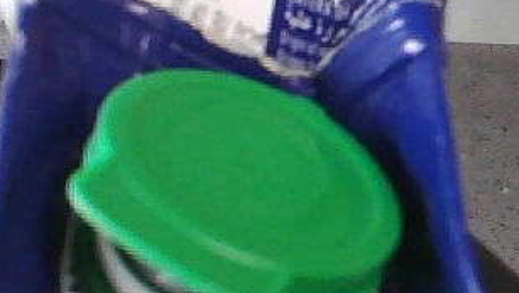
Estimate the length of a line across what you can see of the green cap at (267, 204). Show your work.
Physical size ≈ 2.8 cm
Opposite edges: (95, 130), (387, 257)
Size in the image = √((387 - 95)² + (257 - 130)²) = 318 px
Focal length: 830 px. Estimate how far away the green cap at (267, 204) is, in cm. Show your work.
Distance from the camera = focal length × physical size / size in the image = 830 × 2.8 / 318 = 7.3 cm
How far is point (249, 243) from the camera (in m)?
0.069
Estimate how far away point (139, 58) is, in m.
0.095
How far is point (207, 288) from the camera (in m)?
0.067
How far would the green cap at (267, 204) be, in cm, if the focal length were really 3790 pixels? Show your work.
Distance from the camera = focal length × physical size / size in the image = 3790 × 2.8 / 318 = 33.4 cm
